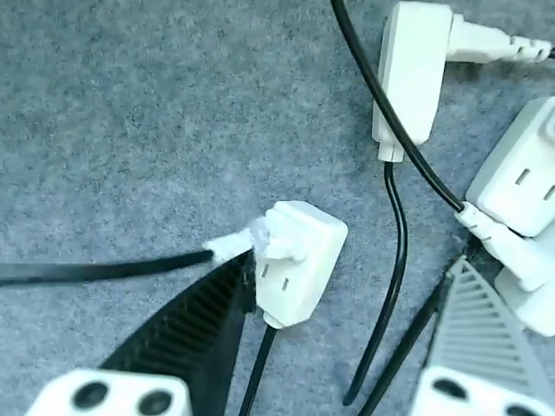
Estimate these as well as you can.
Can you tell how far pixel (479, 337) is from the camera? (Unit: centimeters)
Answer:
8.9 centimeters
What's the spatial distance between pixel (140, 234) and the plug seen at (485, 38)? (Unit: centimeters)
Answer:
16.4 centimeters
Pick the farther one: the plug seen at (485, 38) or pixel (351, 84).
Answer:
pixel (351, 84)
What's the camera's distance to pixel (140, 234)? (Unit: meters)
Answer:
0.191 meters
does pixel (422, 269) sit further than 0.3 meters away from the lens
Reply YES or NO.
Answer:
NO
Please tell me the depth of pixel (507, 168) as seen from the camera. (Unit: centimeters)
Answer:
14.4 centimeters
